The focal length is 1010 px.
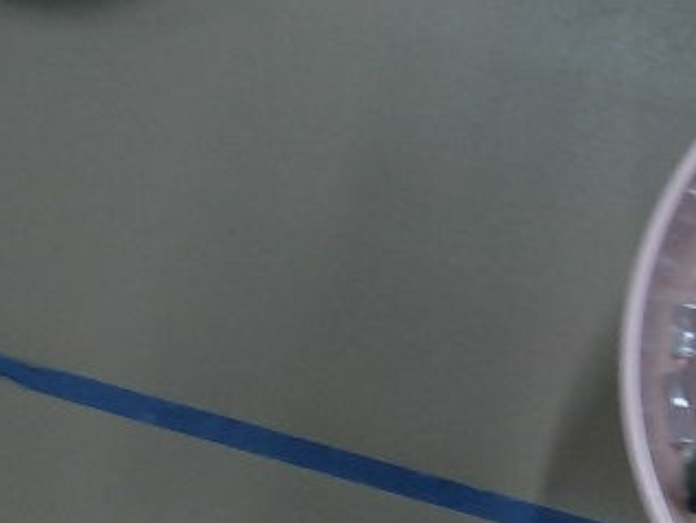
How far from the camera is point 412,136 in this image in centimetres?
37.4

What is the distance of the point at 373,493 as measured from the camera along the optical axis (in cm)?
35.7

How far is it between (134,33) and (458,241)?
143 mm

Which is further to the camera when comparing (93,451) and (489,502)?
(93,451)

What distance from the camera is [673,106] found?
36.0 cm

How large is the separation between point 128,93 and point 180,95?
0.020 m

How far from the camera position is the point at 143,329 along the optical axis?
0.379m

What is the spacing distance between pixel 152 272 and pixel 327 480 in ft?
0.325

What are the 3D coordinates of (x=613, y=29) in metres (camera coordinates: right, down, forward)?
(0.097, -0.085, 0.368)

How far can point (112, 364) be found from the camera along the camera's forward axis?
1.243 ft

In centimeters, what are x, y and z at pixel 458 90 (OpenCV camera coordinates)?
(4.1, -6.2, 37.4)

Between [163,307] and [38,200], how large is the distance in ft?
0.202

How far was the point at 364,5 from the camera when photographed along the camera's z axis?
38.4 centimetres

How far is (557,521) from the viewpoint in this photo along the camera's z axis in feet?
1.131

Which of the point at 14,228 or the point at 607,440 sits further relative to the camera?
the point at 14,228

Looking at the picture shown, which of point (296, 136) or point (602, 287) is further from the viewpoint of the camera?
point (296, 136)

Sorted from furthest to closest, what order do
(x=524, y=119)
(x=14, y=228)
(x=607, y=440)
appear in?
(x=14, y=228)
(x=524, y=119)
(x=607, y=440)

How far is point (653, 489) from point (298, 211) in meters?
0.175

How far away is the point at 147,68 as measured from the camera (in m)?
0.394

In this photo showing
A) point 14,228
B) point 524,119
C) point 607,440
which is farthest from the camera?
point 14,228

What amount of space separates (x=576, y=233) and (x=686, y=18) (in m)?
0.089

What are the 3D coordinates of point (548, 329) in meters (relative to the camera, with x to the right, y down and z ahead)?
(0.071, 0.024, 0.355)

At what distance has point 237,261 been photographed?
1.238ft
